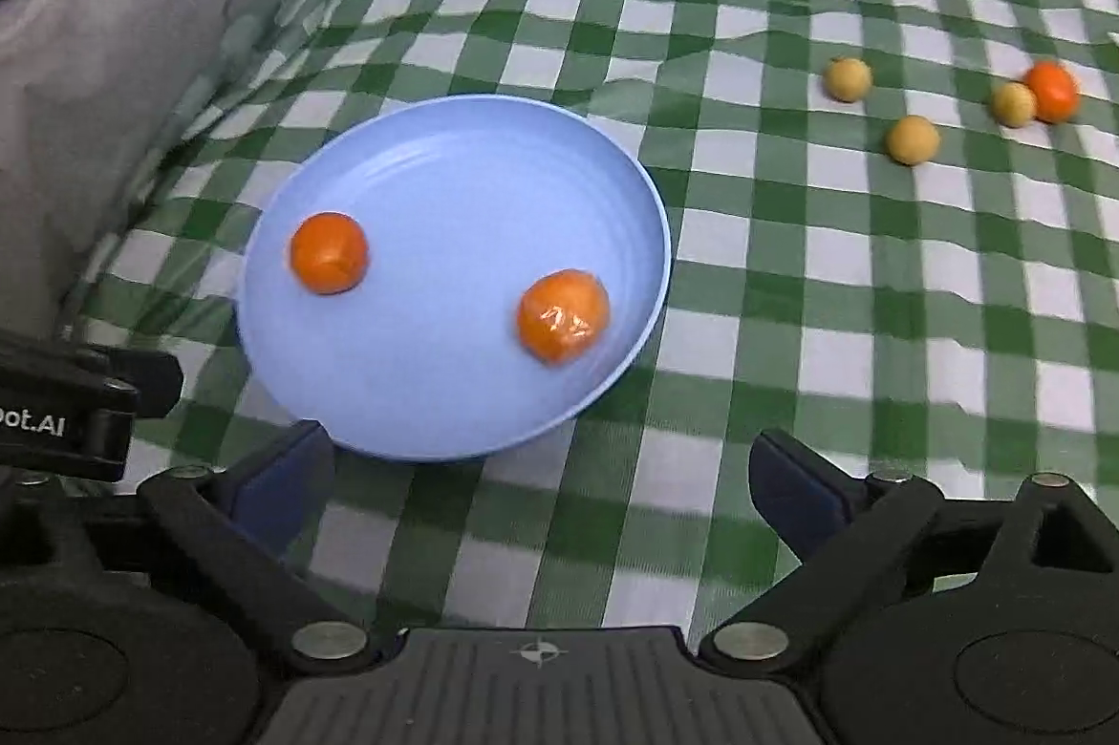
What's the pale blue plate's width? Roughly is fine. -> 20 cm
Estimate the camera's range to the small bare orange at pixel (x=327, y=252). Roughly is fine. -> 32 cm
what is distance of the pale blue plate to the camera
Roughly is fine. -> 36 cm
